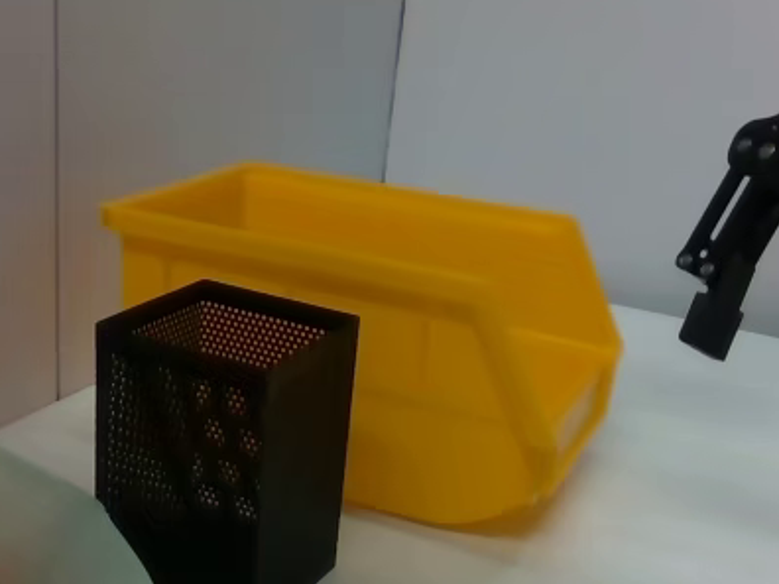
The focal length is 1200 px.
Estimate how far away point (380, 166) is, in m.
0.930
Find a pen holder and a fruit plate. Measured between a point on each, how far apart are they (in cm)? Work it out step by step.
Pen holder: pixel (225, 455), depth ~ 41.0 cm
Fruit plate: pixel (79, 555), depth ~ 39.8 cm
Difference in the image plane ~ 5.8 cm
Depth difference = 41.0 - 39.8 = 1.2 cm
Distance = sqrt(difference in the image plane**2 + depth difference**2) = sqrt(5.8**2 + 1.2**2) = 5.9 cm
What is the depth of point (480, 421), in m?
0.494
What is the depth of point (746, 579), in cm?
50.9
